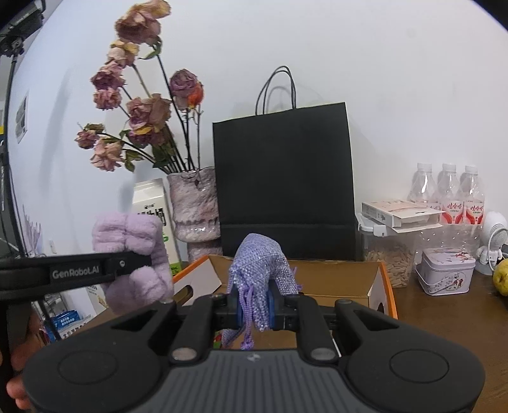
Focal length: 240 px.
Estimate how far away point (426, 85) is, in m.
0.325
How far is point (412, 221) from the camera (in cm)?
30.8
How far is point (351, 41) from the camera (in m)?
0.352
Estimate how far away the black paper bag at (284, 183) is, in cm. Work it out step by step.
True span ≈ 25.9 cm
Edge pixels: (278, 112), (292, 259)
Apparent span = √((292 - 278)² + (259 - 112)²) = 148 px
Distance = focal length × true span / apparent span = 240 × 25.9 / 148 = 42.0 cm
